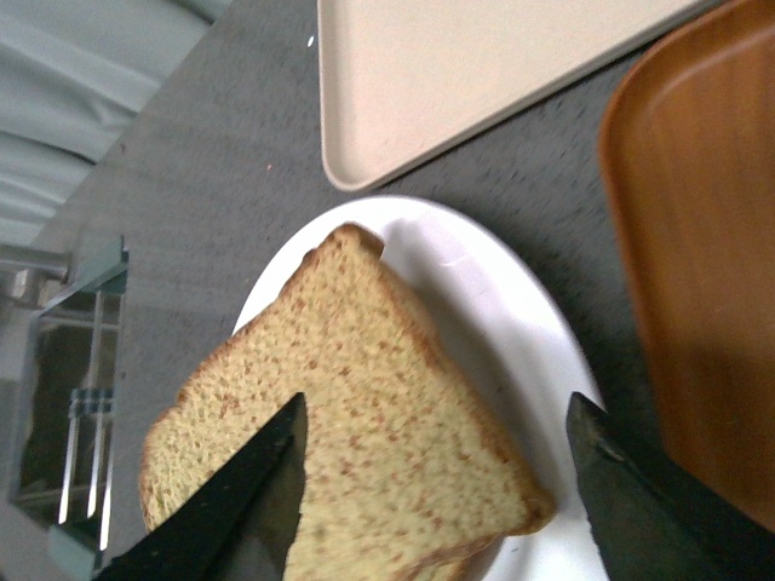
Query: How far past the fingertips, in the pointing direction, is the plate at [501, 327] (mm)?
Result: roughly 53 mm
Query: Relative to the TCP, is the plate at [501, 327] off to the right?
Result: yes
